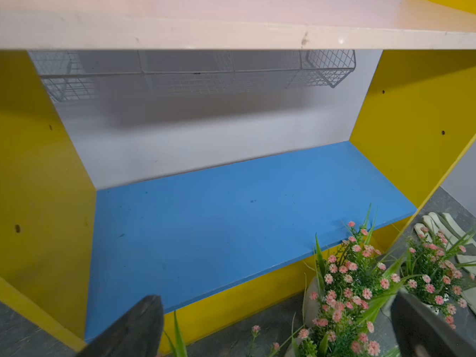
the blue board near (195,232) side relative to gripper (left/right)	Left
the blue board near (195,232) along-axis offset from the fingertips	8.0 in
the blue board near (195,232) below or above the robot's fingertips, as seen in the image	Above
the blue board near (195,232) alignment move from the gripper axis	Left: 4.3 in and down: 5.2 in
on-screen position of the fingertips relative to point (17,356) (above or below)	Above
